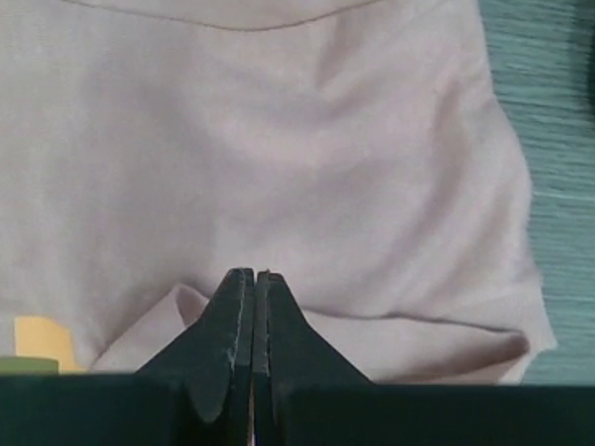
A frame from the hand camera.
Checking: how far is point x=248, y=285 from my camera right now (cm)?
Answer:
13.7 centimeters, roughly.
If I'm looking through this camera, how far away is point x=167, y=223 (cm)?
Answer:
It's 19.6 centimeters away.
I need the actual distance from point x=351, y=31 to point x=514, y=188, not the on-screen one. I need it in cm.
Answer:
Roughly 7.5 centimeters.
